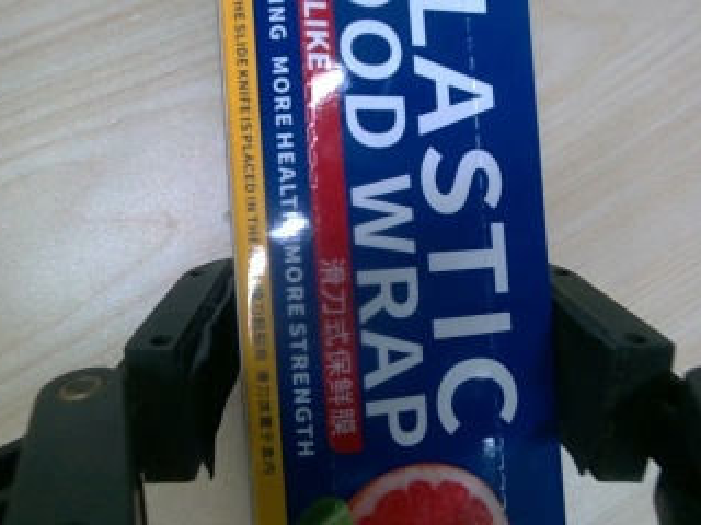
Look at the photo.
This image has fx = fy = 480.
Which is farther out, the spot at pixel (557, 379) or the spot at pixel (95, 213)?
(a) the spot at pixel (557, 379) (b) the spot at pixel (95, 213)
b

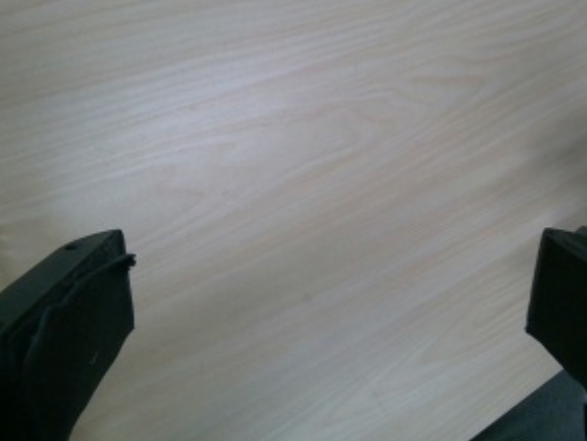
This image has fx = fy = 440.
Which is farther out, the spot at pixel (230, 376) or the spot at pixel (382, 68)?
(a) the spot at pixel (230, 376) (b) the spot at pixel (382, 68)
b

